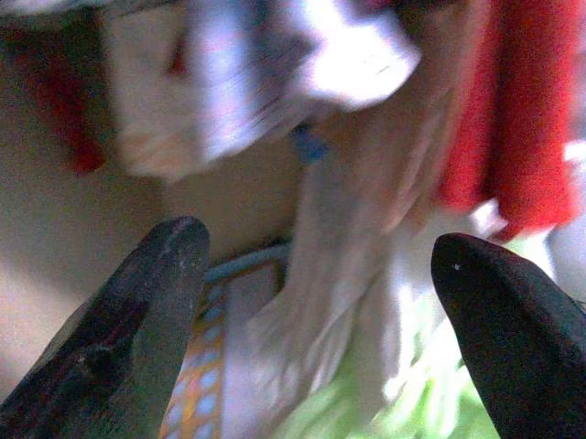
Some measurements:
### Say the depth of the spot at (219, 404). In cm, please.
50.4cm

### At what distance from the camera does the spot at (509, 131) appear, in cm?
11.8cm

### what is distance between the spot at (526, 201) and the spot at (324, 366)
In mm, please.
292mm

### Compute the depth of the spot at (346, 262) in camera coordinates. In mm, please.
304mm

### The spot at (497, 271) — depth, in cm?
7.5cm

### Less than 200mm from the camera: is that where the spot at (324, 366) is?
no

